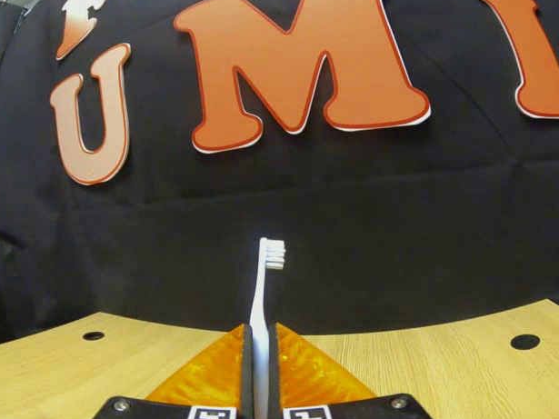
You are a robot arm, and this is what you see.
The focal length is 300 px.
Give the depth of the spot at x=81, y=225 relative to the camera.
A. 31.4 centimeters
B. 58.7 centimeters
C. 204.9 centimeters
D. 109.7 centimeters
B.

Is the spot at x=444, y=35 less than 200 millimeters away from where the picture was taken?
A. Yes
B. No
B.

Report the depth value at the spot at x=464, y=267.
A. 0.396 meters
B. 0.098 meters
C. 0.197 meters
A.

